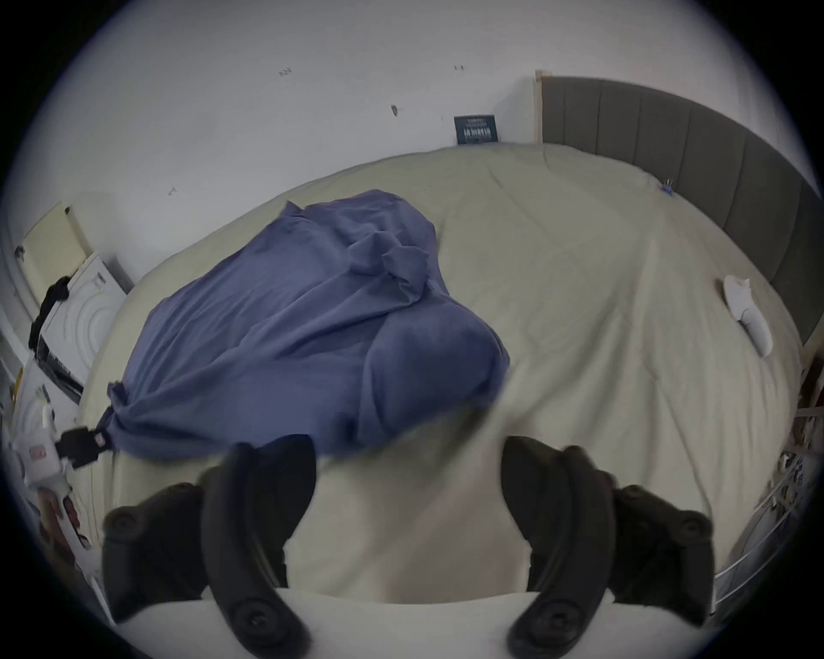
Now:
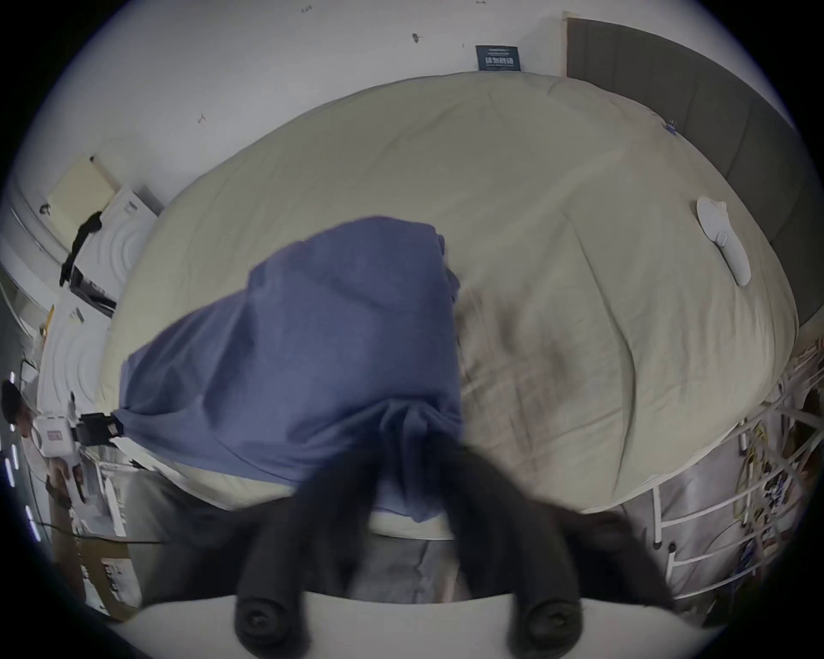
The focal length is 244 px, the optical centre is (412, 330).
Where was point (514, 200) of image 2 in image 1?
[602, 363]
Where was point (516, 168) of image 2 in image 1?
[584, 302]
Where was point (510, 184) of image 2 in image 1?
[589, 335]
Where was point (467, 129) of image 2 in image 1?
[498, 233]
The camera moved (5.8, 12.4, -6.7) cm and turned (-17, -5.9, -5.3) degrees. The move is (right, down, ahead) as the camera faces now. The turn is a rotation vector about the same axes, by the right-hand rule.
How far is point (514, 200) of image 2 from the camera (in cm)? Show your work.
Same point in image 1: (602, 363)
Lens distortion: too large to triangulate
Estimated depth ≈ 20.2 cm
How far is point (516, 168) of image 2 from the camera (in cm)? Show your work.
Same point in image 1: (584, 302)
Lens distortion: too large to triangulate
Estimated depth ≈ 22.1 cm
